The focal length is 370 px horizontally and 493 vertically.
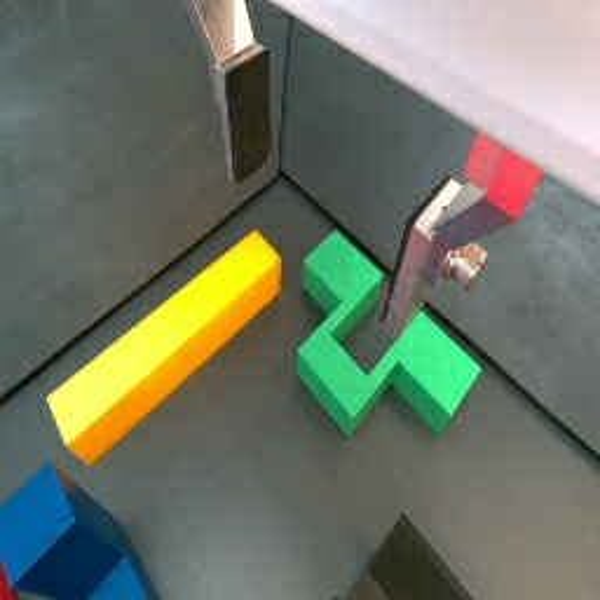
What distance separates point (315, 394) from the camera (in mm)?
310

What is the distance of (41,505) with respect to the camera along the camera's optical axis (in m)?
0.18

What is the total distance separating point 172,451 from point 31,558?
0.13 metres

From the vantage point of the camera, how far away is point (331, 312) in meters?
0.35

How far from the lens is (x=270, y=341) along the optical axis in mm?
338

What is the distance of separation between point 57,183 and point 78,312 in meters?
0.09

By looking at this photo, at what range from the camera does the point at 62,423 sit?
0.859 feet

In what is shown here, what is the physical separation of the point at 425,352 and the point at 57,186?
1.084 feet

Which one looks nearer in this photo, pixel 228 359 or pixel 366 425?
pixel 366 425

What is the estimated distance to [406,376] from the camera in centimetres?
29.7

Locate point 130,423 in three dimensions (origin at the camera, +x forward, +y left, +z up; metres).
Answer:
(0.294, 0.131, -0.073)

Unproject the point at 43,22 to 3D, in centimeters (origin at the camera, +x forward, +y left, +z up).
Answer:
(30.2, 20.7, 17.4)

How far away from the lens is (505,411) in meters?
0.31

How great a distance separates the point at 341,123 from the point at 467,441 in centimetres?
25.1

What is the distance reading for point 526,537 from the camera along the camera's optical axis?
263 mm

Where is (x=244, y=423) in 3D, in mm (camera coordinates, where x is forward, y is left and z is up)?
(302, 39, -74)

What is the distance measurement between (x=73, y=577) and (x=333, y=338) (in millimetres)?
216

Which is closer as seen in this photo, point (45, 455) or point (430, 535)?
point (430, 535)

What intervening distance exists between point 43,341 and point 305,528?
0.25 metres

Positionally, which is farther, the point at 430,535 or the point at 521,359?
the point at 521,359

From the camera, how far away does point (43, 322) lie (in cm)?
31.5

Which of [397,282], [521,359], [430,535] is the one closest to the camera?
[397,282]

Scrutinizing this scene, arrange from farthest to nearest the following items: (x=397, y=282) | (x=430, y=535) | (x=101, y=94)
1. (x=101, y=94)
2. (x=430, y=535)
3. (x=397, y=282)
